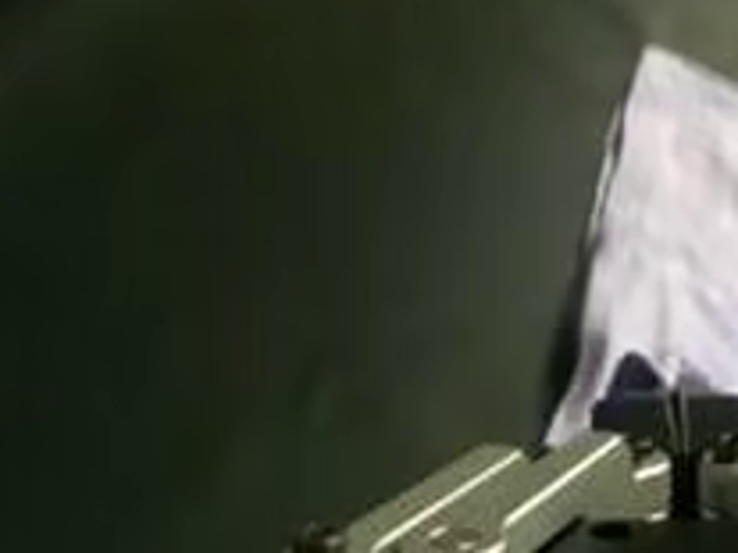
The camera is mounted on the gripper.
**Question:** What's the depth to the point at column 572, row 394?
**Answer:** 13.2 inches

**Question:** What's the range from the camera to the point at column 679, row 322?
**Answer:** 14.4 inches

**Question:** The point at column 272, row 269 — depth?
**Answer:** 14.2 inches

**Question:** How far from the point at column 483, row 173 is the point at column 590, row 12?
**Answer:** 6.2 inches

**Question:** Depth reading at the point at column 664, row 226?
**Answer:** 16.0 inches

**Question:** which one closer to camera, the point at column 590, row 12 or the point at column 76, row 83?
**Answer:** the point at column 76, row 83

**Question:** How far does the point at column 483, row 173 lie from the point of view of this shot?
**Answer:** 16.5 inches

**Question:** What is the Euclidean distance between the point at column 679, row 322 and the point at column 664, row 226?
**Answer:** 2.0 inches

